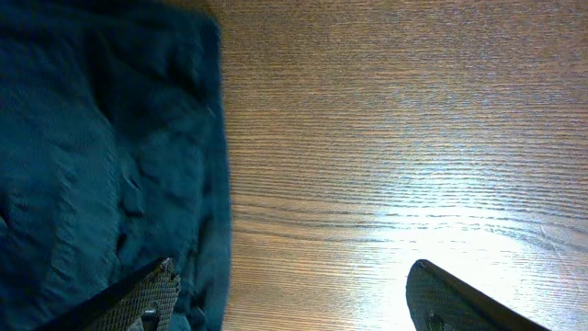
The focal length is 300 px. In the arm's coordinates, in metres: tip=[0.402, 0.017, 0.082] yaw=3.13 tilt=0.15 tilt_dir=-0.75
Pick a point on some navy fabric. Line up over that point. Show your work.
Navy fabric: pixel (115, 169)
Where the gripper would land: (308, 173)
Gap right in the picture ≈ -0.123 m
Gap up in the picture ≈ -0.001 m
Picture right, in the arm's axes = (cos(yaw), sin(yaw)) = (cos(3.13), sin(3.13)) = (-1.000, 0.012)
Picture up, in the arm's axes = (-sin(yaw), cos(yaw)) = (-0.012, -1.000)
Move = gap right * picture right + gap up * picture up = -0.123 * (-1.000, 0.012) + (-0.001) * (-0.012, -1.000) = (0.123, 0.000) m
Target = tip + move = (0.402, 0.017) + (0.123, 0.000) = (0.525, 0.017) m
Length of the move = sqrt(0.123^2 + 0.000^2) = 0.123 m
Lined up before moving (within 0.02 m)? 0.123 >= 0.02, so no
